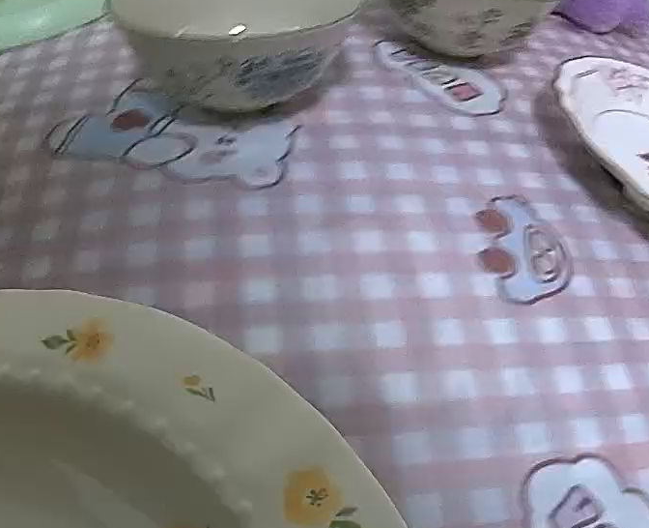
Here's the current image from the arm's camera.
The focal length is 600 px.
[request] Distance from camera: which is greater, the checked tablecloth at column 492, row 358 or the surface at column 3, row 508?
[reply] the checked tablecloth at column 492, row 358
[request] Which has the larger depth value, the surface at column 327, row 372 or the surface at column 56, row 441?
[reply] the surface at column 327, row 372
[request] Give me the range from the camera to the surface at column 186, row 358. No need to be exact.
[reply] 12 cm
